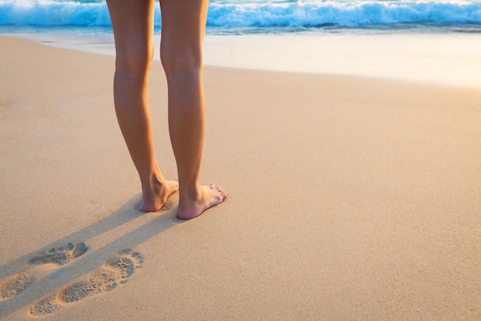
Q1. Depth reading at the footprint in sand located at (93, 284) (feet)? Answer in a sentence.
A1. I'd say 4.0 feet.

